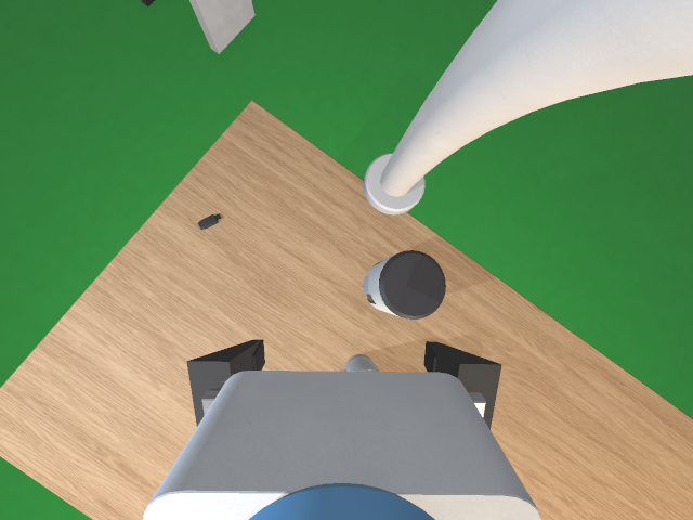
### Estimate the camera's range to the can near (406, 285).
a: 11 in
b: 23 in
a

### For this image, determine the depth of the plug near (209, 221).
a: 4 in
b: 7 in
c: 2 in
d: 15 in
d

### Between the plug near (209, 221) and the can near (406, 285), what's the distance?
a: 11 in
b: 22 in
a

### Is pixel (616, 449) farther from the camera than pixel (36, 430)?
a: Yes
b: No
a

